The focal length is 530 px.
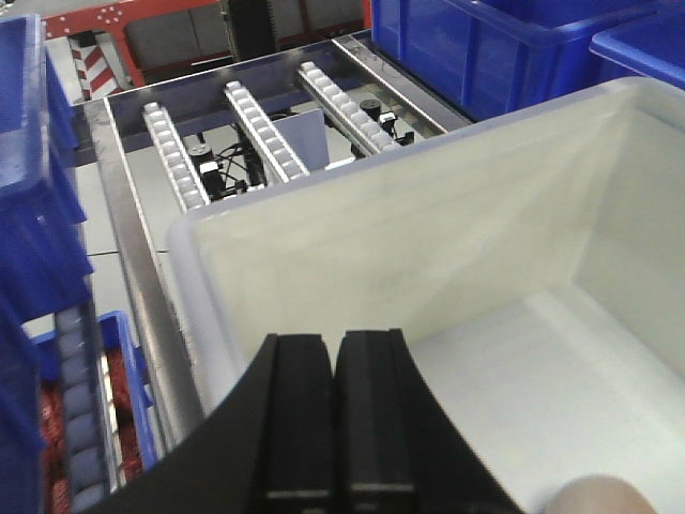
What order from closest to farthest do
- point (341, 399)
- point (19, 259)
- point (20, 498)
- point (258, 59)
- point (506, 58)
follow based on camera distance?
point (341, 399) → point (20, 498) → point (19, 259) → point (506, 58) → point (258, 59)

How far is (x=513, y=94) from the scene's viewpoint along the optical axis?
67.9cm

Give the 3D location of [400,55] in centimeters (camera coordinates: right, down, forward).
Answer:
(13.7, -32.5, 96.5)

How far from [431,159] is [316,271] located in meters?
0.115

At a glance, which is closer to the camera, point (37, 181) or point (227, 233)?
point (227, 233)

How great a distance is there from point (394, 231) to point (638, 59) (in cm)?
37.4

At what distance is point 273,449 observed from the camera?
8.5cm

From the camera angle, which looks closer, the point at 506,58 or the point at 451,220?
the point at 451,220

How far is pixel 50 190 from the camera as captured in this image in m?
0.512

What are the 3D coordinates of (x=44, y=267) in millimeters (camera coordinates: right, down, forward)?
(-284, 34, 539)

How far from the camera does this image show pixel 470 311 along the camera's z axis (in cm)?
49.8

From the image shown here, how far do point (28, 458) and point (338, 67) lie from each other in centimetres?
88.8

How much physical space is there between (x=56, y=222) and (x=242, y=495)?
0.531m

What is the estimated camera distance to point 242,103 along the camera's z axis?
96.6cm

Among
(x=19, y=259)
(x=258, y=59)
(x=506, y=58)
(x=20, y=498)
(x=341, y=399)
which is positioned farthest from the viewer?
(x=258, y=59)

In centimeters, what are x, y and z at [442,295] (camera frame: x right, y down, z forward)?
(10.3, 5.5, 46.6)

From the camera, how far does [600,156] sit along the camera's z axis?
431mm

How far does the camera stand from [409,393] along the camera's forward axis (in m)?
0.093

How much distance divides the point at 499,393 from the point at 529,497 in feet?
0.278

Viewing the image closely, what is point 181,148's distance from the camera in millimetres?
840

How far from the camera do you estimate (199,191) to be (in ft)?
2.439

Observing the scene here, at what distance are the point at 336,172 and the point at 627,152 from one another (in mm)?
250

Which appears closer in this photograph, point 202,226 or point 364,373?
point 364,373
